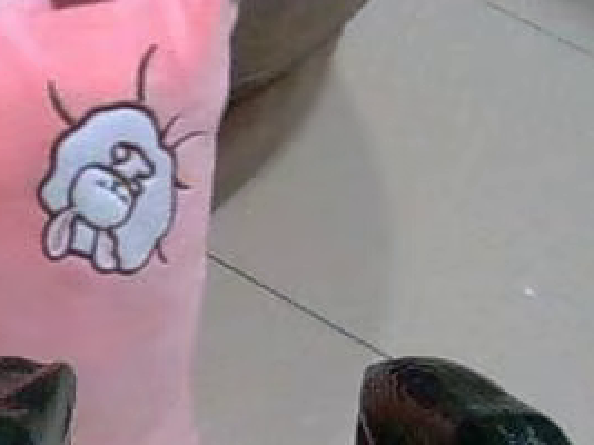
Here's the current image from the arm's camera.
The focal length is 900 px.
Estimate, in the real 3D scene, the distance from the spot at pixel column 305, row 154 to the spot at pixel column 535, row 263. [centimetres] Answer in JSON. -> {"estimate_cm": 23.9}
Say the depth of the spot at pixel column 305, row 154. [centimetres] Answer in JSON. -> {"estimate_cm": 90.3}
i need the depth for the spot at pixel column 103, row 78
[centimetres] Answer in JSON. -> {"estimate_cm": 37.8}
